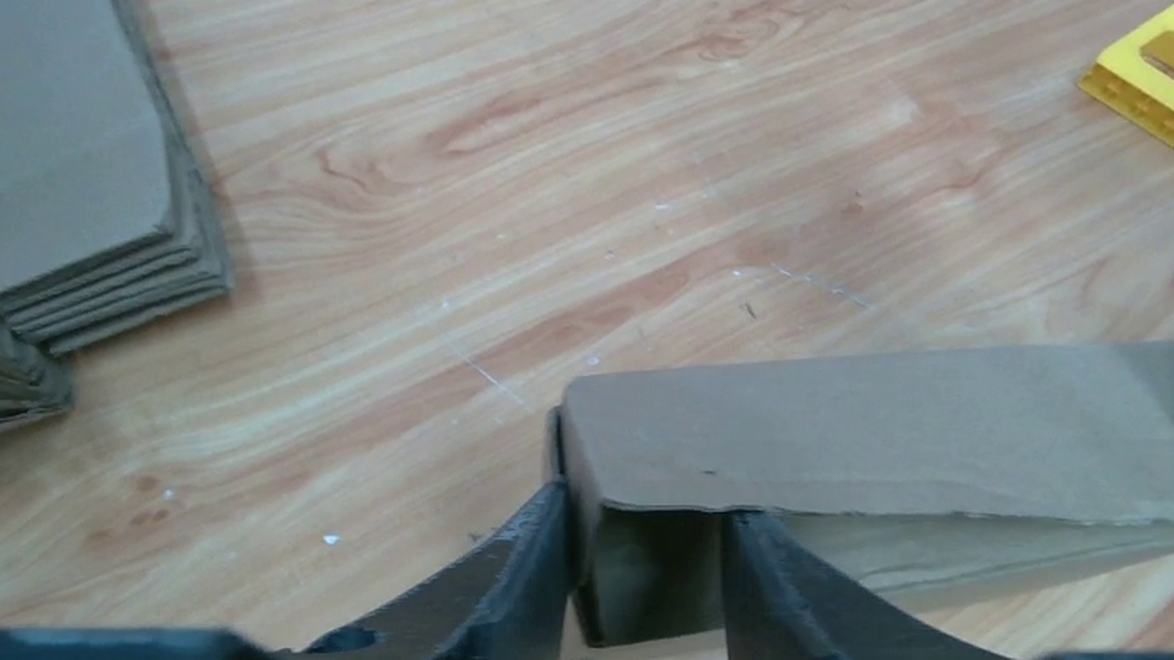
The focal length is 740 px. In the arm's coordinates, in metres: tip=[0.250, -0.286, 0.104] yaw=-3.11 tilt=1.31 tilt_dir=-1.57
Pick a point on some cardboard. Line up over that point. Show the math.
Cardboard: at (977, 472)
Spot straight below the gripper: (645, 500)
Gap right in the picture ~ 0.072 m
Gap up in the picture ~ 0.010 m
Picture right, in the arm's axes = (cos(yaw), sin(yaw)) = (cos(-3.11), sin(-3.11)) = (-1.000, -0.032)
Picture up, in the arm's axes = (-sin(yaw), cos(yaw)) = (0.032, -1.000)
Move = gap right * picture right + gap up * picture up = 0.072 * (-1.000, -0.032) + 0.010 * (0.032, -1.000) = (-0.072, -0.012) m
New position = tip + move = (0.250, -0.286) + (-0.072, -0.012) = (0.178, -0.298) m
Distance to move = sqrt((-0.072)**2 + (-0.012)**2) = 0.073 m
Already lined up (within 0.02 m)? 0.073 >= 0.02, so no
